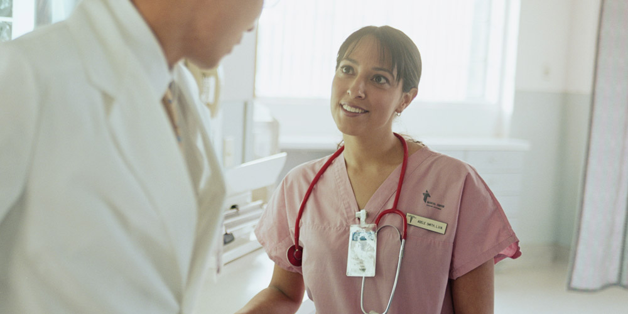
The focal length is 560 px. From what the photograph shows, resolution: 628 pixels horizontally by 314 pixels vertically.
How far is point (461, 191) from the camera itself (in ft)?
4.33

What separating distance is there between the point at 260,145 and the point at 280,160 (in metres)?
0.24

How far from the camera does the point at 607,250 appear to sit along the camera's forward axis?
363cm

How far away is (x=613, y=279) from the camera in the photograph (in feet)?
12.2

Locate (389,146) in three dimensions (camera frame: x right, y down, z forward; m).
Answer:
(0.19, -0.03, 1.44)

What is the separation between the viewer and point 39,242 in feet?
1.71

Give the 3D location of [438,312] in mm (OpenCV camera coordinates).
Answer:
(287, 360, 1296)

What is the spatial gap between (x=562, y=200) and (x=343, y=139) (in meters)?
3.58

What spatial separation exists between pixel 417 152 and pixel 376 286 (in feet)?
1.16

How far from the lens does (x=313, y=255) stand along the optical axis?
1.35 m

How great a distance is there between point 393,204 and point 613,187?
2.83 m

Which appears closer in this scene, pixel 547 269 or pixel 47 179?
pixel 47 179

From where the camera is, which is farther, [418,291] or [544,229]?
[544,229]

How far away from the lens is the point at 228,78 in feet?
7.38

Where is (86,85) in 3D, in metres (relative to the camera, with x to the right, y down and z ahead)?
(-0.22, -0.07, 0.53)

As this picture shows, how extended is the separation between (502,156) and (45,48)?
376 centimetres

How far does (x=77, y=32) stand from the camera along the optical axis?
56 cm

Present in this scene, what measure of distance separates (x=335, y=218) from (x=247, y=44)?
114 centimetres

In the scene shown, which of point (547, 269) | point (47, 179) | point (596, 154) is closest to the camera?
point (47, 179)

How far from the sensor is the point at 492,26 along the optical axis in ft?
14.8

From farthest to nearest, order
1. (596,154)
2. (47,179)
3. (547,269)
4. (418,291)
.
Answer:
(547,269) → (596,154) → (418,291) → (47,179)

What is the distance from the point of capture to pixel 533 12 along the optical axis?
4.28 metres

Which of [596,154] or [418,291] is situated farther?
[596,154]
